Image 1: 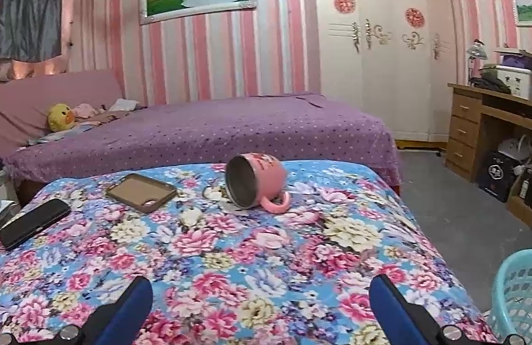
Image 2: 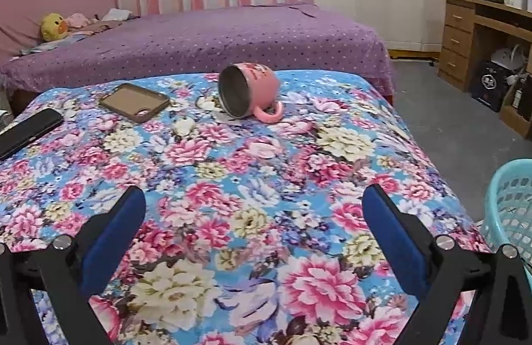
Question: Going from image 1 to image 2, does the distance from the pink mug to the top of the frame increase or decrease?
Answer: decrease

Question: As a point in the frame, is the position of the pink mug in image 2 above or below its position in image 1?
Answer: above

